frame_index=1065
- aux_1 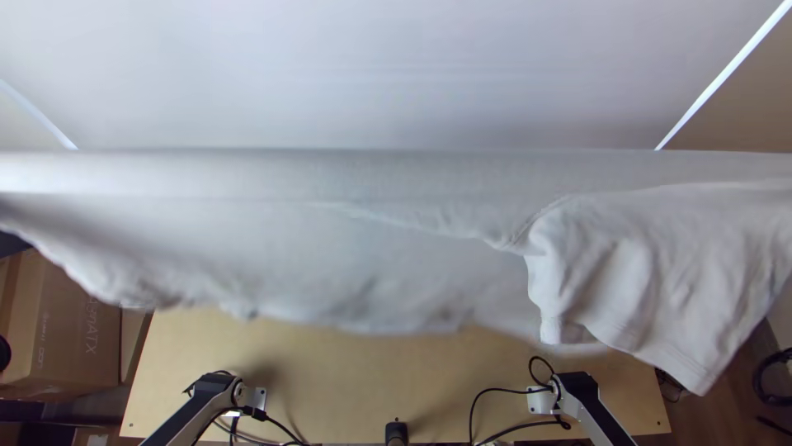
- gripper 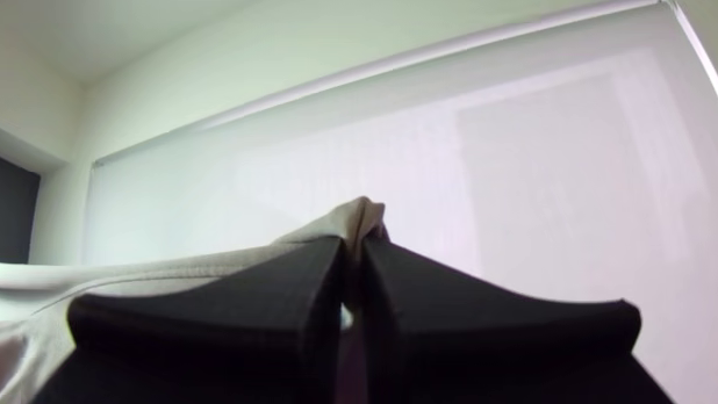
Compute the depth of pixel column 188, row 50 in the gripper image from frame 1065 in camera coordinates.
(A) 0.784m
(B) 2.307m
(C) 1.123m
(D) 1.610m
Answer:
C
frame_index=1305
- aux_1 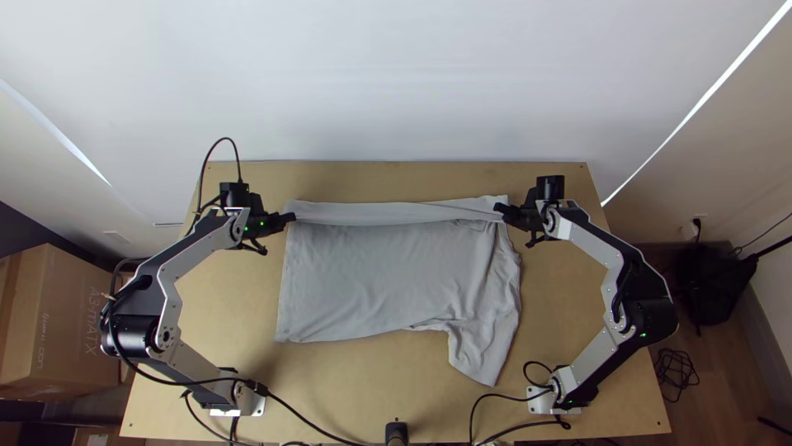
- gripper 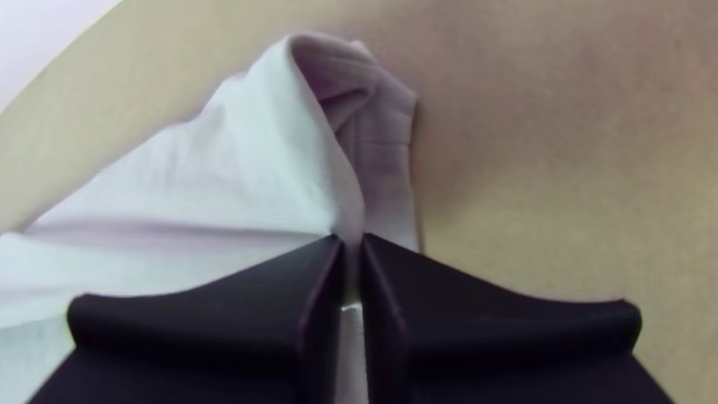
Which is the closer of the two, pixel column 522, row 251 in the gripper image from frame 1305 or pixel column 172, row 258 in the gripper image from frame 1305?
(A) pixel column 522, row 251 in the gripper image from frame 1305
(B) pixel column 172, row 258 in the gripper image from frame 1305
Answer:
A
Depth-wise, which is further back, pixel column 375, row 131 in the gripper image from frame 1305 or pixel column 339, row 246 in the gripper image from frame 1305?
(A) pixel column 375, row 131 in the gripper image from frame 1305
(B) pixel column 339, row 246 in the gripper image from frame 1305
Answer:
A
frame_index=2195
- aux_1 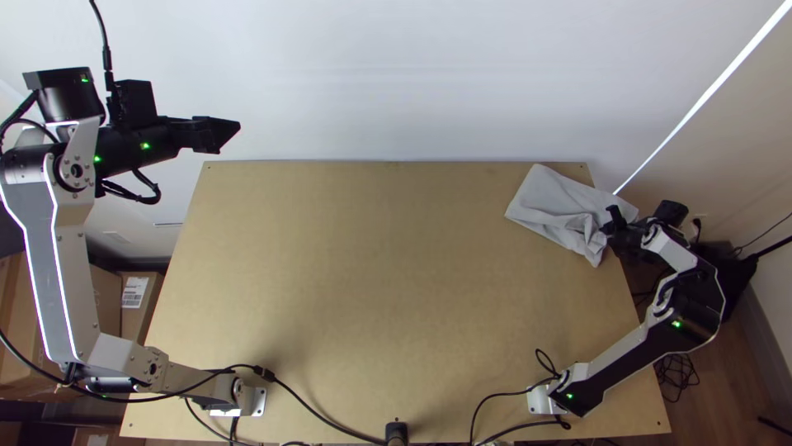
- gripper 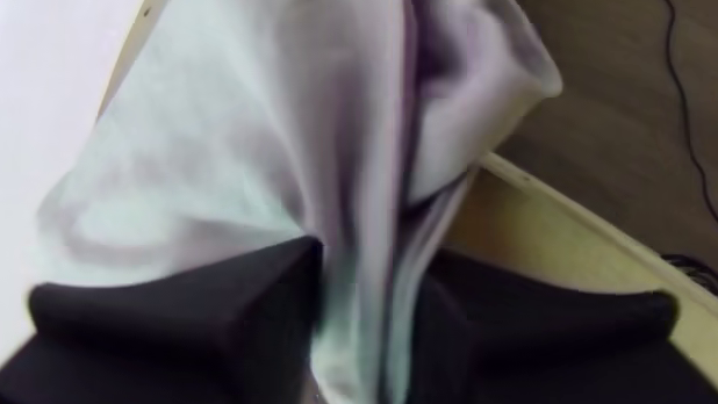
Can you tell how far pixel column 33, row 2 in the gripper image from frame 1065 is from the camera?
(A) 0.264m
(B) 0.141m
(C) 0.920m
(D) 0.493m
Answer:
C
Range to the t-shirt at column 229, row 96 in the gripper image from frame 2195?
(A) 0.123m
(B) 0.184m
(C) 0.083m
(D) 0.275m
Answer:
A
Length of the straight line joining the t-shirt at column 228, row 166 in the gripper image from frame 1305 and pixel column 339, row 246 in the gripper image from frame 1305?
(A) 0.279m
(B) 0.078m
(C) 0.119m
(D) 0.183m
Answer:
B
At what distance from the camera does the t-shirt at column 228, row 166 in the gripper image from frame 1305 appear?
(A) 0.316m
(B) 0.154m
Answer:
B
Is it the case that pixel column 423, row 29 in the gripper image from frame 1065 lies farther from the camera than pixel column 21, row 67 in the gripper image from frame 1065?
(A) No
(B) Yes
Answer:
A
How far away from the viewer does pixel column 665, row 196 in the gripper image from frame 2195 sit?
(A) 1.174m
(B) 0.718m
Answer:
B
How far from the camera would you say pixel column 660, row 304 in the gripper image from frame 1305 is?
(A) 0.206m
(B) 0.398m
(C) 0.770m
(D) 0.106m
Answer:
D
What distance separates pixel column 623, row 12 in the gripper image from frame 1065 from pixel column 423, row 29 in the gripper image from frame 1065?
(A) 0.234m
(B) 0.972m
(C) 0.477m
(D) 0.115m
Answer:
C
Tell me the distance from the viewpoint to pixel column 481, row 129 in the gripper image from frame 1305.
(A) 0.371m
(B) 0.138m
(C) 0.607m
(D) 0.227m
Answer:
B
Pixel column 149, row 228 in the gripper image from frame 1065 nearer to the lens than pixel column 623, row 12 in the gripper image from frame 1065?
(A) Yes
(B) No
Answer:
B
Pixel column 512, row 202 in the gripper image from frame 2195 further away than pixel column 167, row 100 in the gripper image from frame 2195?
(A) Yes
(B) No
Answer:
B
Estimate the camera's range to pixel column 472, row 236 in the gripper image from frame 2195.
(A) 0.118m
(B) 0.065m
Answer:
A
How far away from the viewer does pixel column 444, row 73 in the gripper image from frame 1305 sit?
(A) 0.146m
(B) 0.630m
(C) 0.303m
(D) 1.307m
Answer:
A
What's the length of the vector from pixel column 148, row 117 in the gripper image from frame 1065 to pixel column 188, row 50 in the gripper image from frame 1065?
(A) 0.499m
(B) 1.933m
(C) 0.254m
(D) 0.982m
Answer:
C
